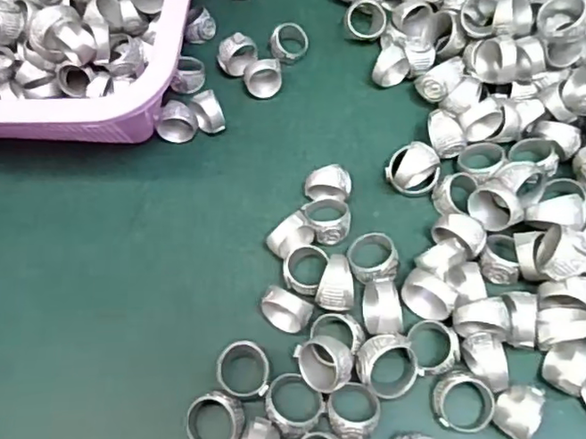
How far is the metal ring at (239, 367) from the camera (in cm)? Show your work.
Edges: (243, 340), (243, 403)
True size ≈ 3.0 cm
Apparent size = 403 - 340 = 63 px
Focal length ≈ 590 px
Distance from the camera = focal length × true size / apparent size = 590 × 3.0 / 63 = 28.1 cm
